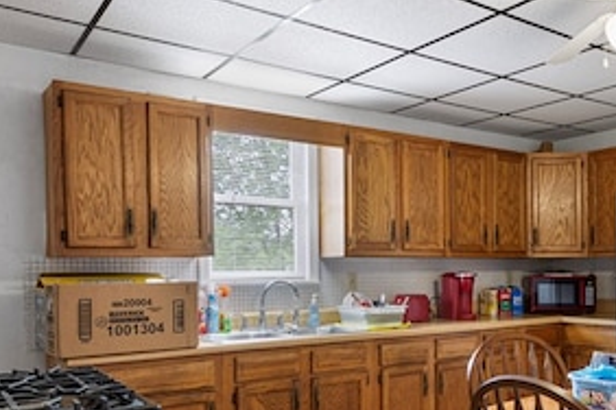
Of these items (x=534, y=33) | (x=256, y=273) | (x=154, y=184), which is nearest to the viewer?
(x=534, y=33)

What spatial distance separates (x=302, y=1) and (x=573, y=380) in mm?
1752

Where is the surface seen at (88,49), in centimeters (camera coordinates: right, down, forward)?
(-97, -71, 346)

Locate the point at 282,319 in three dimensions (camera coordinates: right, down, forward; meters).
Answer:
(-0.13, 0.70, 4.05)

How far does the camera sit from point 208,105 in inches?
141

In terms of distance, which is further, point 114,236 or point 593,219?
point 593,219

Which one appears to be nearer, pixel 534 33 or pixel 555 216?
pixel 534 33

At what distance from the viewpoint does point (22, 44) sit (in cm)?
345

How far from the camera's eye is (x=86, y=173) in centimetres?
327

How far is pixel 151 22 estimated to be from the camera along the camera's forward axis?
120 inches

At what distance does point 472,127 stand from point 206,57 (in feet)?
6.96

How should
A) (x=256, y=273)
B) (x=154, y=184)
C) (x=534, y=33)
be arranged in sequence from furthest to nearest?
(x=256, y=273) > (x=154, y=184) > (x=534, y=33)

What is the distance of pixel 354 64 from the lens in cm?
345

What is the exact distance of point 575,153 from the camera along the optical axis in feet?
14.9

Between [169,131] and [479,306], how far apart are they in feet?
8.18

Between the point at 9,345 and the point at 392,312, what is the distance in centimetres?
193

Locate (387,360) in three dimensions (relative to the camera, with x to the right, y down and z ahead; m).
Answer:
(0.45, 0.87, 3.62)

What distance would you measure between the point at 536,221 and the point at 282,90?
2028 millimetres

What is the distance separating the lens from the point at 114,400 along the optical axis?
159 cm

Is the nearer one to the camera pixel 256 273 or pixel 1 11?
pixel 1 11

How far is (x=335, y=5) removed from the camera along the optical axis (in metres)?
2.73

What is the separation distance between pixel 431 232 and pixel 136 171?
1819 millimetres

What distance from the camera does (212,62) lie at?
3.57 metres
